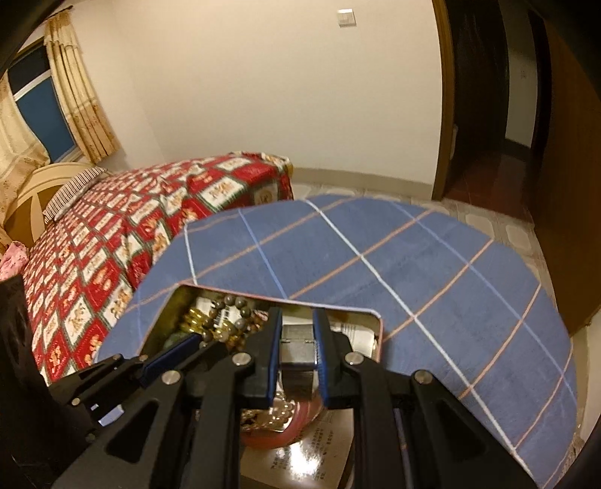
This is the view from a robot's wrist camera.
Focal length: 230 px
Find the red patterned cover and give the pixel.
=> (113, 245)
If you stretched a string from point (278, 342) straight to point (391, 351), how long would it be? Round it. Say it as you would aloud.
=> thirteen centimetres
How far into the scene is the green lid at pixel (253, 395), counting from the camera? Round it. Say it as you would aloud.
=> green lid not visible
